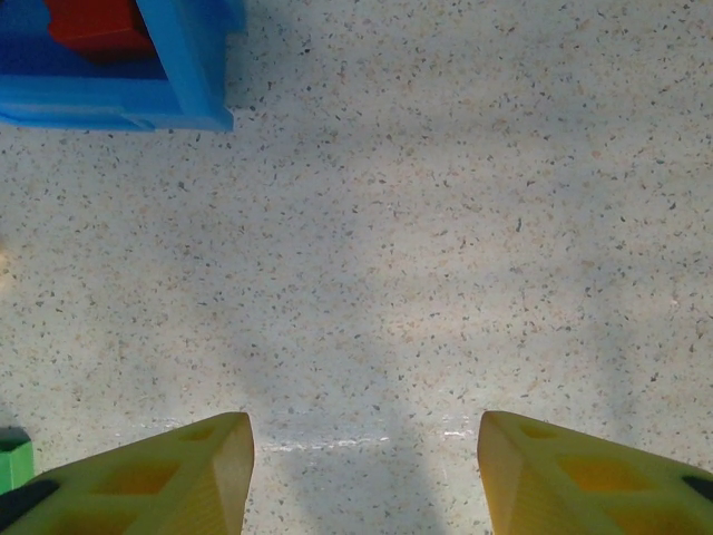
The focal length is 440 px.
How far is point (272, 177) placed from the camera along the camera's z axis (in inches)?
9.65

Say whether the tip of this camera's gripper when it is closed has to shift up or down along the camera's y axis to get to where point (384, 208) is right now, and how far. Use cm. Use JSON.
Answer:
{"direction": "up", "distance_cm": 7.0}

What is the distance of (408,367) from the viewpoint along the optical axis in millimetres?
253

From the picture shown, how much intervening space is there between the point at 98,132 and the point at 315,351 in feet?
0.58

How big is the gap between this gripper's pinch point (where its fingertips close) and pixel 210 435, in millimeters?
32

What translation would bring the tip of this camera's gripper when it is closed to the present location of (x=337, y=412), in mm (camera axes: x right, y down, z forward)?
(-14, 48, 163)

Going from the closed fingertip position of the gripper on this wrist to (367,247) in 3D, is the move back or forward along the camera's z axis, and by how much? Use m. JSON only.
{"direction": "forward", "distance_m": 0.154}

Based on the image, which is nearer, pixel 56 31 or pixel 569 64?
pixel 56 31

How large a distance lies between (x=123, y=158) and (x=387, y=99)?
15.3 cm

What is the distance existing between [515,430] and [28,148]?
29.1cm

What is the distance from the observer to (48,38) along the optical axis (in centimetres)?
23.8

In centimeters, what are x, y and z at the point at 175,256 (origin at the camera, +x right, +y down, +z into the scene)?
(-10.5, -0.9, 25.0)

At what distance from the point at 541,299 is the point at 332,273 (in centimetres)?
12.0

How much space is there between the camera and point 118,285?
9.92 inches

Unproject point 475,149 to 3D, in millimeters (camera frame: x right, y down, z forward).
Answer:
(65, -68, 241)

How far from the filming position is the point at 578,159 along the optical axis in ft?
0.79

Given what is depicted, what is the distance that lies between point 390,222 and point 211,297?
112mm

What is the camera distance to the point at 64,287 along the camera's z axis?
253 millimetres

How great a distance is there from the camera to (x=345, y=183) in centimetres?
24.4

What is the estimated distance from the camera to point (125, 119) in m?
0.22

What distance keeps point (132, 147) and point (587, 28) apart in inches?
10.26

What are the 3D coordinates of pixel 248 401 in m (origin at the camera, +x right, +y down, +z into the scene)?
(-0.064, 0.076, 0.256)

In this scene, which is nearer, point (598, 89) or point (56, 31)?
point (56, 31)

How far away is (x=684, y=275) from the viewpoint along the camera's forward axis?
24.5 cm
